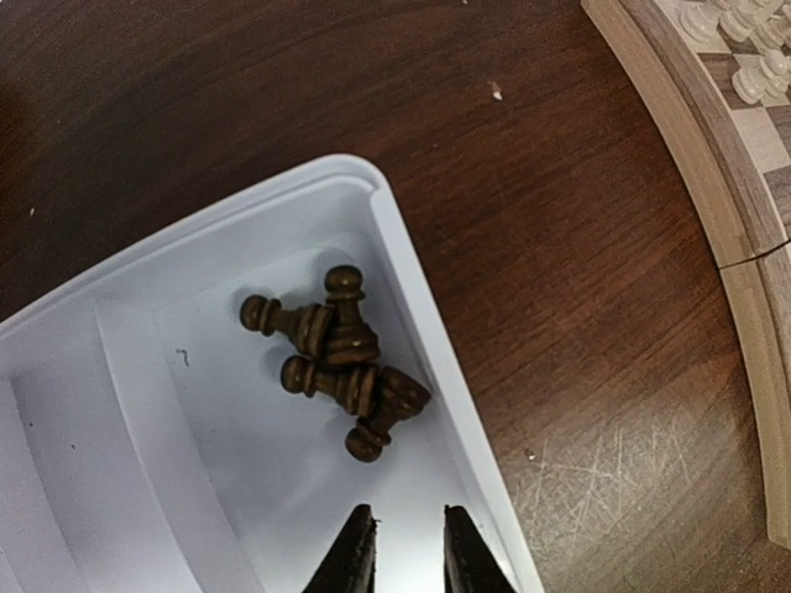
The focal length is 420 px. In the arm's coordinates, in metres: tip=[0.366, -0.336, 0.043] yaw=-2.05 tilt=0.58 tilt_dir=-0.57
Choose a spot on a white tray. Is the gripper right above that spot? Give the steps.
White tray: at (157, 475)
Spot straight below the gripper: (405, 493)
Gap right in the picture ≈ -0.068 m
Gap up in the picture ≈ 0.007 m
Picture right, in the arm's axes = (cos(yaw), sin(yaw)) = (cos(-2.05), sin(-2.05)) = (-0.461, -0.887)
Picture up, in the arm's axes = (-sin(yaw), cos(yaw)) = (0.887, -0.461)
Move = gap right * picture right + gap up * picture up = -0.068 * (-0.461, -0.887) + 0.007 * (0.887, -0.461) = (0.038, 0.057) m
Goal = tip + move = (0.366, -0.336) + (0.038, 0.057) = (0.404, -0.279) m
Distance to move = sqrt(0.038^2 + 0.057^2) = 0.069 m
Lined up (within 0.02 m)? 0.069 >= 0.02, so no
